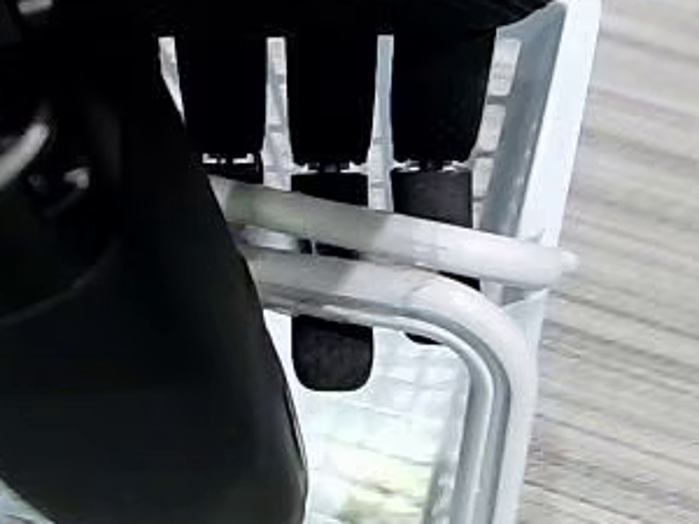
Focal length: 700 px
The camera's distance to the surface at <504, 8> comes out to 76 mm.
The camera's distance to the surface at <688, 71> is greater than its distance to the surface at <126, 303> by 879 mm.
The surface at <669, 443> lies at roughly 690 mm from the camera.
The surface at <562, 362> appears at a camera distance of 718 mm.
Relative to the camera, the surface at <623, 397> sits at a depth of 708 mm.
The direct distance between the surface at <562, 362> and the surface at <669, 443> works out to 116 mm.
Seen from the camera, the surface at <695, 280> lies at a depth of 785 mm.
